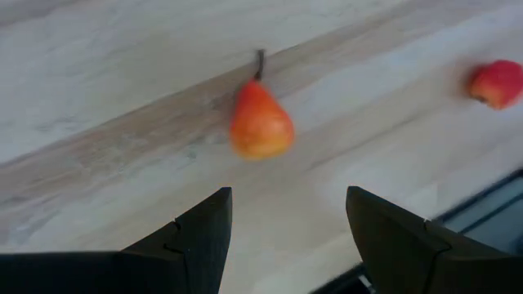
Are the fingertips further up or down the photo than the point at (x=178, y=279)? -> The fingertips are further up in the photo.
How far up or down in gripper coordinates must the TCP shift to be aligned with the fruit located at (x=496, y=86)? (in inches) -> The gripper should go 1.4 inches up.
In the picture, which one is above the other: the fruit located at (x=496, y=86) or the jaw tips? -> The fruit located at (x=496, y=86) appears above the jaw tips in the picture.
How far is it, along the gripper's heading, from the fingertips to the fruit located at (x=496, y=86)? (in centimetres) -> Around 7.4 centimetres to go.
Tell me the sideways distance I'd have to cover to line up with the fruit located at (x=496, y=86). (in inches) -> My estimate is 5.4 inches right.
